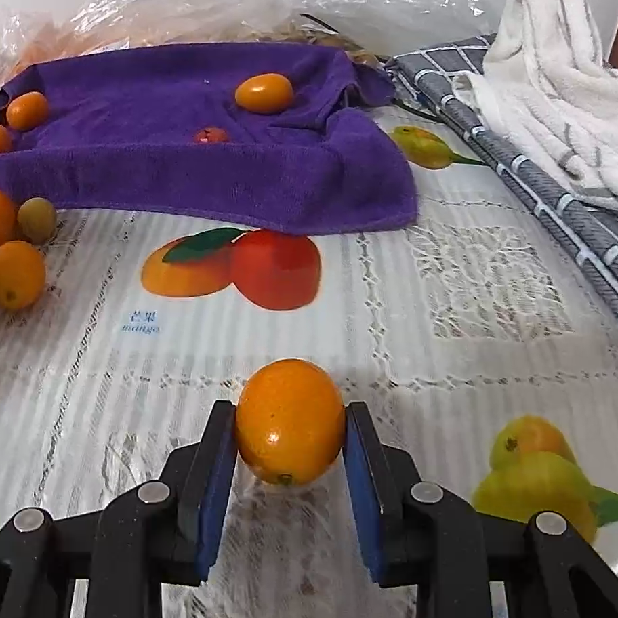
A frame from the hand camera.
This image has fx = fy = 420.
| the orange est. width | 3 centimeters. |
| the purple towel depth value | 20 centimeters. |
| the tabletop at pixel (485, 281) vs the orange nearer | The orange. |
